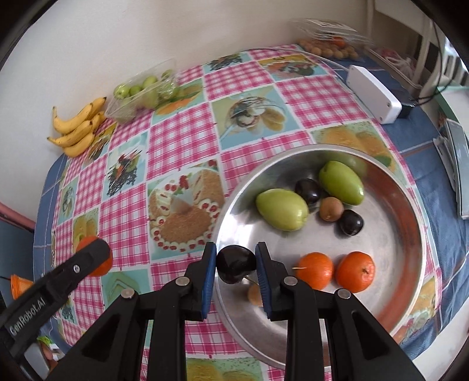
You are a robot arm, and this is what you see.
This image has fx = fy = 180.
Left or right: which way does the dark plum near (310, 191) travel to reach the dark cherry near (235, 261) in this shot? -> left
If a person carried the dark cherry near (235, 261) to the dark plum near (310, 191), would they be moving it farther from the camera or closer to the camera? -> farther
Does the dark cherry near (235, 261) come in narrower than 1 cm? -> no
